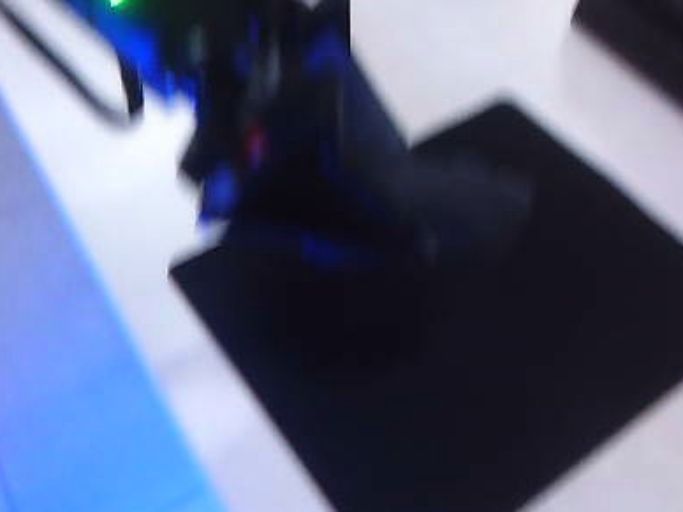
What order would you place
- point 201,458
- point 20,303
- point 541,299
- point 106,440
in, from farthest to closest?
point 20,303, point 106,440, point 541,299, point 201,458

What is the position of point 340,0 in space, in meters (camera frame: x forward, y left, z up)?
(0.307, 0.000, 0.099)

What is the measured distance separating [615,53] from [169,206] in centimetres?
28.1

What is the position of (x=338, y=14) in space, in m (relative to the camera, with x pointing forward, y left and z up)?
(0.308, 0.001, 0.094)

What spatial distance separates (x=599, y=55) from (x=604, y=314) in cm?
19.1

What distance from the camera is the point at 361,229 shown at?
0.917 ft

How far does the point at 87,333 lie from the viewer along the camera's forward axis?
4.082 ft

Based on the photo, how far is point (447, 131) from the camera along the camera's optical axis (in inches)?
17.25

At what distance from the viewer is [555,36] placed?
495 mm

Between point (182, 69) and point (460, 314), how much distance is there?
17.5cm

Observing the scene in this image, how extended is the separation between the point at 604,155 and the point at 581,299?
10.1 centimetres

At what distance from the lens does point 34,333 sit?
4.075 ft

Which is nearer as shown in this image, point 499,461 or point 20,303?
point 499,461

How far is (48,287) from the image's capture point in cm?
129.4

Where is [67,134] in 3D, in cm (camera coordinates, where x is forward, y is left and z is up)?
(42.6, 14.6, 6.5)

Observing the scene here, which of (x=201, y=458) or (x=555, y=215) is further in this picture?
(x=555, y=215)

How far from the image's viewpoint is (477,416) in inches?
13.21

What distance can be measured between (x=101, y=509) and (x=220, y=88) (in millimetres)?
967

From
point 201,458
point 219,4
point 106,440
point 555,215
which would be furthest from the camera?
point 106,440

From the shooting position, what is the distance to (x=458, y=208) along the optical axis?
29.8 centimetres

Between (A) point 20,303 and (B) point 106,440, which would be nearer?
(B) point 106,440

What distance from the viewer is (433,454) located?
325 millimetres

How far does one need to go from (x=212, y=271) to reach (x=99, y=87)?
0.15 meters
